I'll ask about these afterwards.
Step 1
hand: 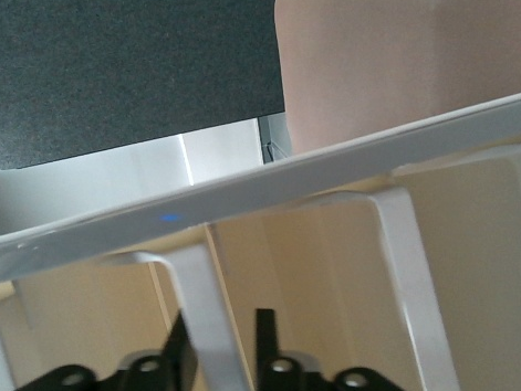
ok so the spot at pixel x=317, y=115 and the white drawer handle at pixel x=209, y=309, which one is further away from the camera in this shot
the spot at pixel x=317, y=115

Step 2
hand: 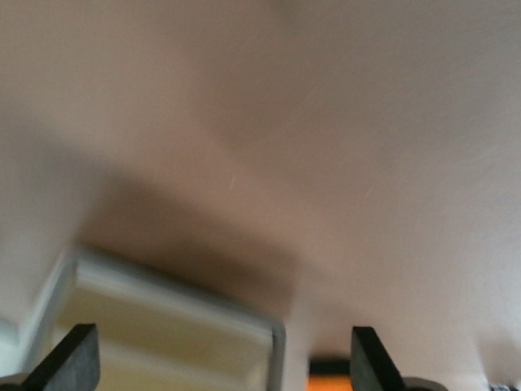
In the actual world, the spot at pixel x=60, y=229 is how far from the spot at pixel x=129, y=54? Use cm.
about 26.4 cm

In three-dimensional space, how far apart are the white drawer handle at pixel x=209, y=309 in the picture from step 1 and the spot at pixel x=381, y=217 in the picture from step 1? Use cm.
about 6.3 cm

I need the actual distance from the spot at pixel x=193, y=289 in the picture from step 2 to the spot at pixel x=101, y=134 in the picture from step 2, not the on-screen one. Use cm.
about 25.9 cm

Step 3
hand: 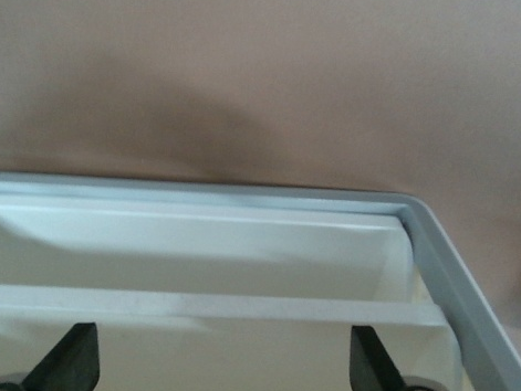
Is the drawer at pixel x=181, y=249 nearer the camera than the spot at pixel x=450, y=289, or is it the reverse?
the spot at pixel x=450, y=289

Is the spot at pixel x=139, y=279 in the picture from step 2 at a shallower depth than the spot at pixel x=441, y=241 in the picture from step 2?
no

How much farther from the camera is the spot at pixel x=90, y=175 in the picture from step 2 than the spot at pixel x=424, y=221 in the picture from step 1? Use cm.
13.4 cm

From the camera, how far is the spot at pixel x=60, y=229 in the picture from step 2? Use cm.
about 43.0 cm

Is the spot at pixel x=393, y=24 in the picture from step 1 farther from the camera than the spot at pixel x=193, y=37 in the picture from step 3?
yes

